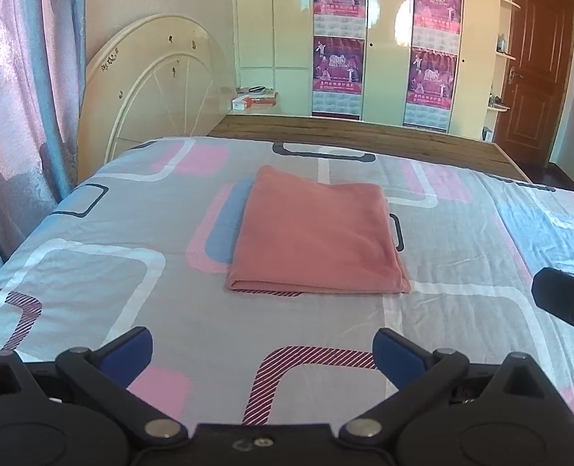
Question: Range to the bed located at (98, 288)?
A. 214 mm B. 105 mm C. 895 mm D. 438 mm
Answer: D. 438 mm

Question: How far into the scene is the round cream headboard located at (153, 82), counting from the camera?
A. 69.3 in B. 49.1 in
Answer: B. 49.1 in

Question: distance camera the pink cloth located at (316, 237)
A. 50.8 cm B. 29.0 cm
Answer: A. 50.8 cm

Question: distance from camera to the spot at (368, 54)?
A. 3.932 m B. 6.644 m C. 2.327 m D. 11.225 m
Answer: C. 2.327 m

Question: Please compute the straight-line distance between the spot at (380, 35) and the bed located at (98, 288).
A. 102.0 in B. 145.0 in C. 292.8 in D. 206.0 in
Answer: A. 102.0 in

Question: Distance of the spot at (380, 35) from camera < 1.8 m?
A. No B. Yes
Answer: A. No

